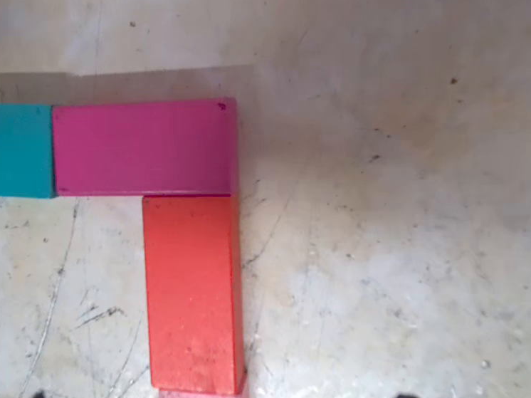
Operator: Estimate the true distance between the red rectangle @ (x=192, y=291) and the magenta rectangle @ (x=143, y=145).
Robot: Approx. 0.05 meters
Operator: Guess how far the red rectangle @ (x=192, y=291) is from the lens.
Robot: Approx. 0.16 meters
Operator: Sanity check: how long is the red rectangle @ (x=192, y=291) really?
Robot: Approx. 0.06 meters
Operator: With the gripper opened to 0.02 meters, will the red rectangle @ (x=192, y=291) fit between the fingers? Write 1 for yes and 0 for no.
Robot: 0
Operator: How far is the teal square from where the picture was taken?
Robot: Approx. 0.17 meters
